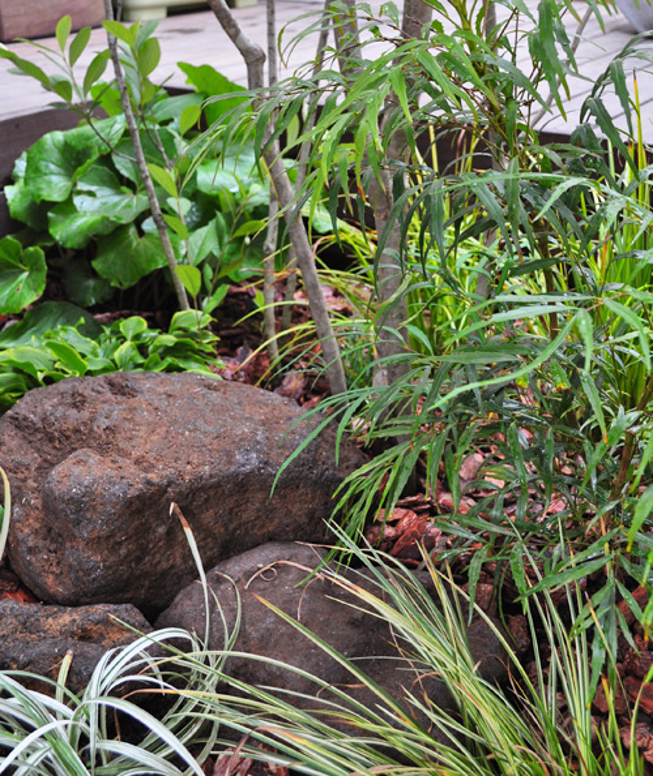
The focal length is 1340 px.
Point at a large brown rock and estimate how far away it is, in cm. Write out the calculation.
Position in the image: (319, 618)
Opposite edges: (180, 592), (502, 678)
Size in the image = sqrt((502 - 180)^2 + (678 - 592)^2) = 333 px
Actual size ≈ 41.8 cm
Distance = focal length * actual size / size in the image = 1340 * 41.8 / 333 = 168.2 cm
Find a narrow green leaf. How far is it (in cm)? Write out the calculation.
Position in the image: (594, 401)
Opposite edges: (583, 369), (606, 444)
Size in the image = sqrt((606 - 583)^2 + (444 - 369)^2) = 78 px
Actual size ≈ 7.3 cm
Distance = focal length * actual size / size in the image = 1340 * 7.3 / 78 = 125.4 cm
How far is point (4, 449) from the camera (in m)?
1.911
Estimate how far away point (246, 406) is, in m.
1.969
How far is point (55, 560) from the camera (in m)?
1.780
